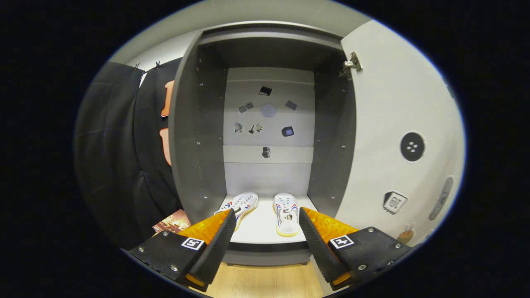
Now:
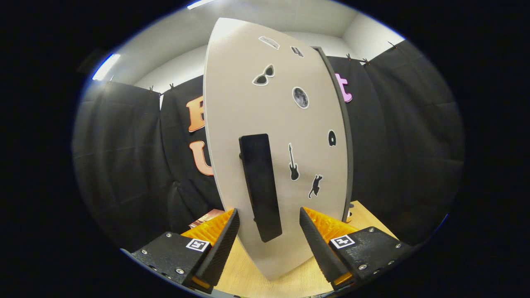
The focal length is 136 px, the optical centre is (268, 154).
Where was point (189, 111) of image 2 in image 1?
[165, 93]
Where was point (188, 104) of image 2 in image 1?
[167, 84]
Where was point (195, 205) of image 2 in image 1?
[162, 200]
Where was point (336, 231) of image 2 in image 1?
on the gripper
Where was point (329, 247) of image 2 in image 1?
on the gripper
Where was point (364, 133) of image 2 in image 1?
hidden
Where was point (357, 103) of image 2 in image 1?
hidden
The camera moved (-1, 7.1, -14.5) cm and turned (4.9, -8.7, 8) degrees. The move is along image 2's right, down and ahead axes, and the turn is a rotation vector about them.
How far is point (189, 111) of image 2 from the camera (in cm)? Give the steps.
In image 1: (165, 93)
Lens distortion: too large to triangulate
Depth by eye ≈ 90.5 cm
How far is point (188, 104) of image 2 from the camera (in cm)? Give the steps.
In image 1: (167, 84)
Lens distortion: too large to triangulate
Depth by eye ≈ 90.6 cm
